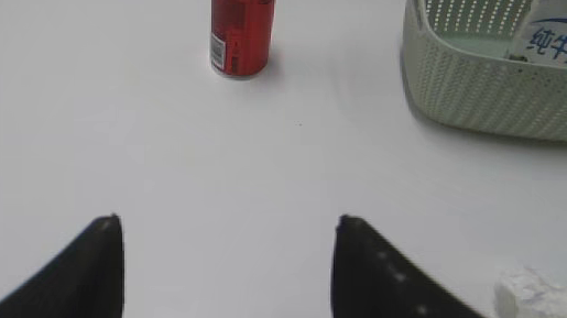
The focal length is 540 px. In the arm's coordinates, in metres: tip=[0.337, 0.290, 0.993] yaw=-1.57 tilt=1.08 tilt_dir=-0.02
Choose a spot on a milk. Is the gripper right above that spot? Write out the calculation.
Milk: at (546, 30)
Where the gripper would land: below the image
Error right in the image ≈ 0.279 m
Error up in the image ≈ 0.302 m
Image right, in the arm's axes = (cos(yaw), sin(yaw)) = (cos(-1.57), sin(-1.57)) = (0.001, -1.000)
Image up, in the arm's axes = (-sin(yaw), cos(yaw)) = (1.000, 0.001)
Move = error right * image right + error up * image up = 0.279 * (0.001, -1.000) + 0.302 * (1.000, 0.001) = (0.302, -0.279) m
Goal = tip + move = (0.337, 0.290) + (0.302, -0.279) = (0.639, 0.011) m
Length of the move = sqrt(0.302^2 + (-0.279)^2) = 0.411 m
Lined up (within 0.02 m)? 0.411 >= 0.02, so no
